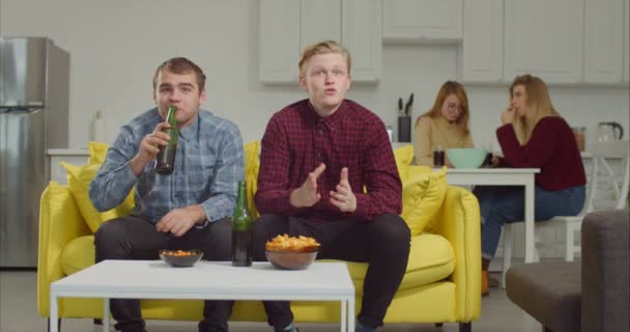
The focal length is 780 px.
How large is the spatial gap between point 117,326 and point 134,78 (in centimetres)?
364

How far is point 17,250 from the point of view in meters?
5.09

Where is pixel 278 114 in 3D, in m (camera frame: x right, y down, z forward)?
(-0.13, -0.18, 2.71)

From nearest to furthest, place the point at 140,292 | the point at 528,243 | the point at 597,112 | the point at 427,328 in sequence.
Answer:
the point at 140,292 < the point at 427,328 < the point at 528,243 < the point at 597,112

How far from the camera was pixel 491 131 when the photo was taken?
5.91 meters

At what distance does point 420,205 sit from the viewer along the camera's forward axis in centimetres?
279

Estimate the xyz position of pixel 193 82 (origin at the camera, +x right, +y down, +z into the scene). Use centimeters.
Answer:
(-41, -28, 266)

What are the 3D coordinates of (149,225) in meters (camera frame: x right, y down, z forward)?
(-0.54, 0.20, 2.56)

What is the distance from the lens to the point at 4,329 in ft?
10.0

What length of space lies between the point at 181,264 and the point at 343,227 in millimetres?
703

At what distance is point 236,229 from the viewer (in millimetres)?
2143

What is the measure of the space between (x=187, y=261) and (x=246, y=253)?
0.17m

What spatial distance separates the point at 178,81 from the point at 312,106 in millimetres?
464

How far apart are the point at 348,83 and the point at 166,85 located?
618 millimetres

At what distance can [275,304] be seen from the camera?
2.38m

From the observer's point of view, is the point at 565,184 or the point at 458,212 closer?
the point at 458,212

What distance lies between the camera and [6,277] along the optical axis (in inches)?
187

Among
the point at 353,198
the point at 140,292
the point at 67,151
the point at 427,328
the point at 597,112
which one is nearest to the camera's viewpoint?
the point at 140,292

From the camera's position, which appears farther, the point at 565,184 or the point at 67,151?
the point at 67,151

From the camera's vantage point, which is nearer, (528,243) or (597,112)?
(528,243)

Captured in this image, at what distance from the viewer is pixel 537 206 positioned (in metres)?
4.05

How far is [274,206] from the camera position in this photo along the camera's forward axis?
8.30 feet

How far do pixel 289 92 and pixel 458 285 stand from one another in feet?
11.3
